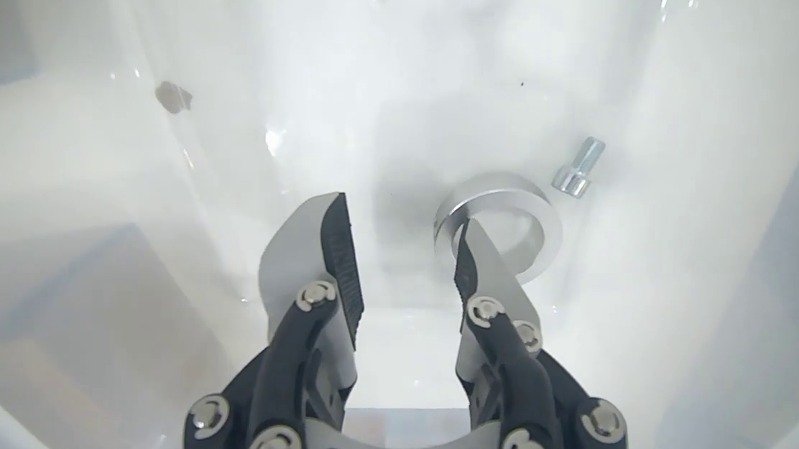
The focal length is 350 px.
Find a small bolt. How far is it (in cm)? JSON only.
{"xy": [577, 167], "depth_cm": 13.3}
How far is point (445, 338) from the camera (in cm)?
19.0
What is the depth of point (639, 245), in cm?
15.2
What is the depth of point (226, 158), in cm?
13.9
